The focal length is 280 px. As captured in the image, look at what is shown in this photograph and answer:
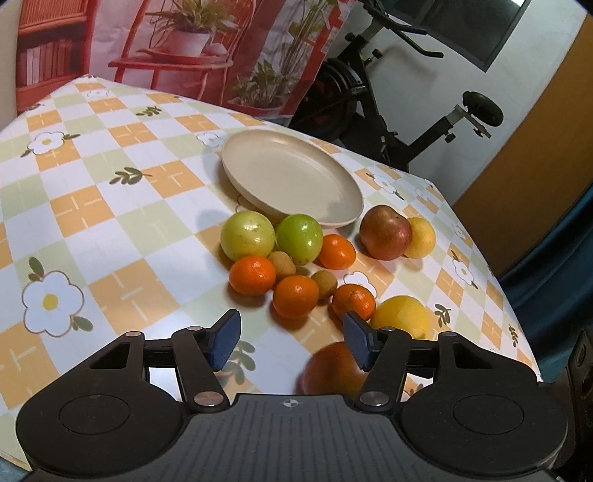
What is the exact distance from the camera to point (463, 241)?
52.3 cm

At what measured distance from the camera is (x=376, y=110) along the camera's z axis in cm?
122.4

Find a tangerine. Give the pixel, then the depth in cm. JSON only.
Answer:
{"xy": [295, 296], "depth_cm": 21.8}

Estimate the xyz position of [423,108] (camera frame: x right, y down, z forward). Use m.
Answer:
(0.695, -0.726, 1.304)

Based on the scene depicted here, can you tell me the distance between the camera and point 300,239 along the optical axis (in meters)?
0.255

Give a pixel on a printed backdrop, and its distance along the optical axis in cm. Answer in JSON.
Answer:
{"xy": [203, 44], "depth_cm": 71.7}

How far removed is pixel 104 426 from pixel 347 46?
1.582 meters

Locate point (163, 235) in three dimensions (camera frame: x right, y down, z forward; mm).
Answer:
(-120, -6, 235)

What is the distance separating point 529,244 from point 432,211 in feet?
1.825

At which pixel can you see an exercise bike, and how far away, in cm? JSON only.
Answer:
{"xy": [372, 108], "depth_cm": 123.2}

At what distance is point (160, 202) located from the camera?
258mm

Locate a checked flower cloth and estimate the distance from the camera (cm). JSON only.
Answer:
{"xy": [90, 206], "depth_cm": 21.5}

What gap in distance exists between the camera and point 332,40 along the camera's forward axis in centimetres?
109.0

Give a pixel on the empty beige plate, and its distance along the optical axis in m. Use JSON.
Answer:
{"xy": [293, 176], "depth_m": 0.382}

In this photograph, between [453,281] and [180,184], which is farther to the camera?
[453,281]

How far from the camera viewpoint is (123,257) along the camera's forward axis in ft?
0.660

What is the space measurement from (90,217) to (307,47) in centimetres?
120.2

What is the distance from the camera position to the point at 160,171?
0.943 feet

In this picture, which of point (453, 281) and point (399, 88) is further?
point (399, 88)

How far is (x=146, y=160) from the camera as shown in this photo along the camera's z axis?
0.289m

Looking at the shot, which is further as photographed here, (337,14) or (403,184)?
(337,14)

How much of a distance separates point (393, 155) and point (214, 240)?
1.195 metres
